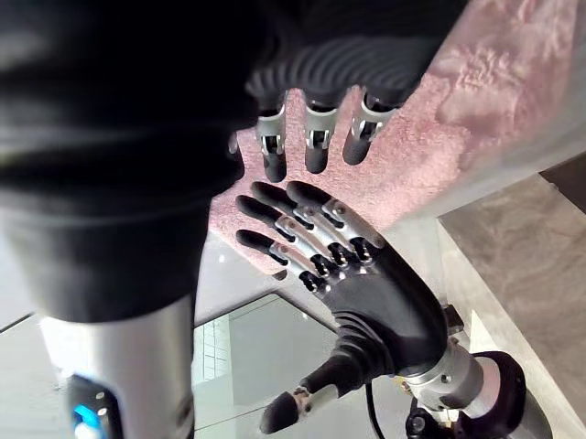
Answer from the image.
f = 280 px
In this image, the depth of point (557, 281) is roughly 35.0 centimetres.
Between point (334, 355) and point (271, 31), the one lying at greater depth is point (334, 355).
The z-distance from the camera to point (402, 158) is 31.3 centimetres.
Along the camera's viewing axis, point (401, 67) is 7.4 centimetres out.
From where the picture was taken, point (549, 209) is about 39.2 centimetres away.
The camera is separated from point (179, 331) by 7.0 centimetres.
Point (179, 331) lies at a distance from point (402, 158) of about 30.9 centimetres.
